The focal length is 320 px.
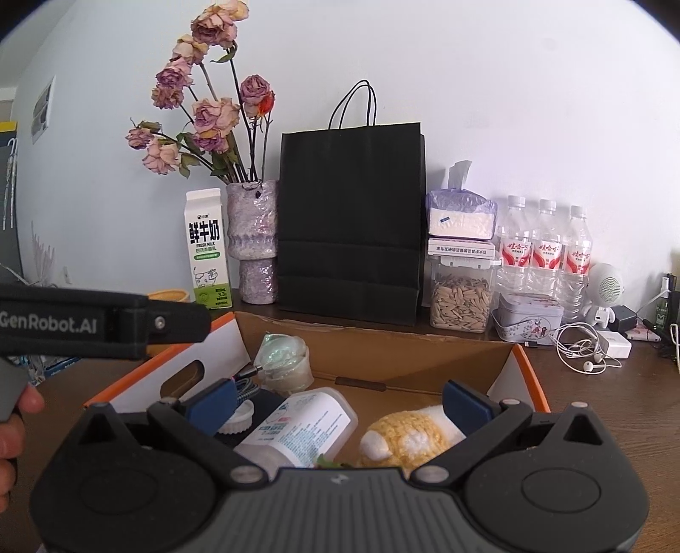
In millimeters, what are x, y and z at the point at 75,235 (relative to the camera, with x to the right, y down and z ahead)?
(-1170, -316, 998)

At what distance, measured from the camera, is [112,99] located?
2.341 feet

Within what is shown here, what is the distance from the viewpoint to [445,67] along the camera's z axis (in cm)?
44.4

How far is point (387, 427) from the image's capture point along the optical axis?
0.20 m

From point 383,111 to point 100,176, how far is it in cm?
101.9

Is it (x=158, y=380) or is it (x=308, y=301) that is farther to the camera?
(x=308, y=301)

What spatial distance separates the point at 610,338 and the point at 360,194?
0.48m

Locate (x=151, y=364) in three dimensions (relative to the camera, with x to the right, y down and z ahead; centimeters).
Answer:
(-17.2, 5.2, 24.8)

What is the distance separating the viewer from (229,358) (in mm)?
353

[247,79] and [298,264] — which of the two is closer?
[247,79]

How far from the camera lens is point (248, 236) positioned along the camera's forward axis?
1.825 ft

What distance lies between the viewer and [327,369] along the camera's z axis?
35.8cm

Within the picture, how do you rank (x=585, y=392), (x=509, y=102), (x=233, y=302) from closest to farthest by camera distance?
1. (x=585, y=392)
2. (x=509, y=102)
3. (x=233, y=302)

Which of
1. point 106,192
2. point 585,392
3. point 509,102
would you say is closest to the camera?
point 585,392

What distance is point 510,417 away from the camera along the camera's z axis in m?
0.08

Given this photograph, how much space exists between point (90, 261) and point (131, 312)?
4.384 feet

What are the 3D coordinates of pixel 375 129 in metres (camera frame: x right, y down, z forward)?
(0.055, -0.282, 0.443)

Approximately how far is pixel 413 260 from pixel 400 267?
24mm

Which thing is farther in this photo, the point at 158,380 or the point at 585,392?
the point at 585,392

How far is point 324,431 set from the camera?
19.5 cm

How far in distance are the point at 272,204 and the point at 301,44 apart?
15.25 inches

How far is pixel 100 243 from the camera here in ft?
3.06

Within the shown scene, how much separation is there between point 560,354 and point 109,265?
53.02 inches
